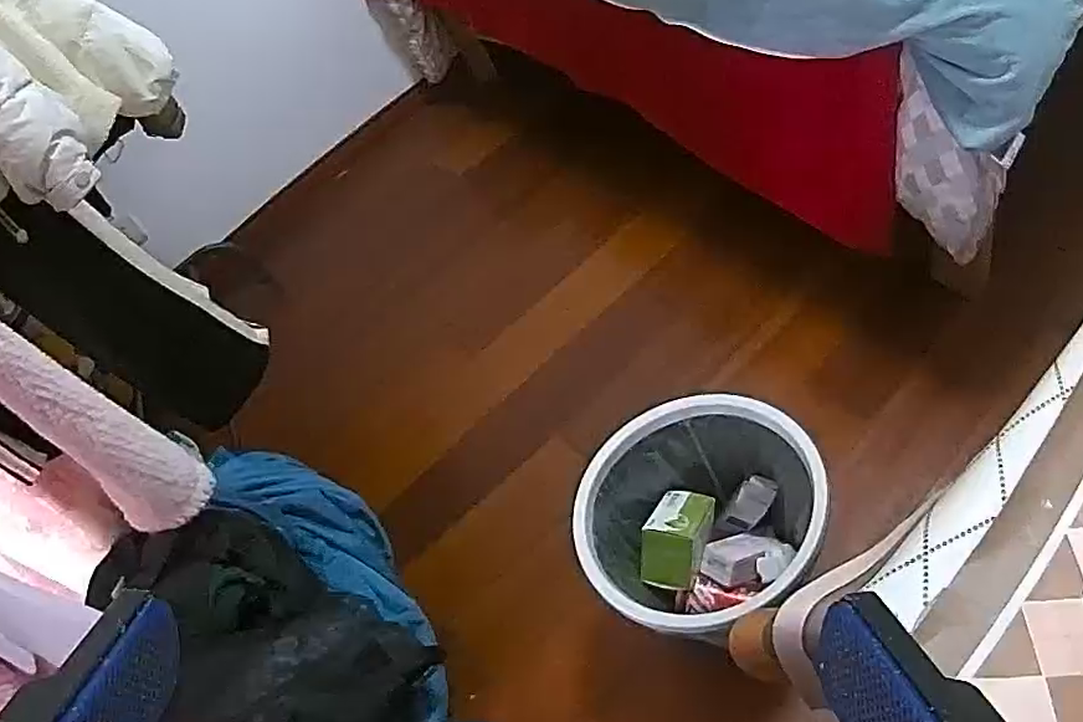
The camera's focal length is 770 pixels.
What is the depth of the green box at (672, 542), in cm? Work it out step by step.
Real size ≈ 11.0 cm
Edges: (660, 588), (686, 491)
Size in the image = √((686 − 660)² + (588 − 491)²) = 100 px
Distance = focal length × real size / size in the image = 770 × 11.0 / 100 = 84.7 cm
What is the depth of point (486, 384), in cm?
129.3
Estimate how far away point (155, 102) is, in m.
1.119
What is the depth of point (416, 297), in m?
1.511
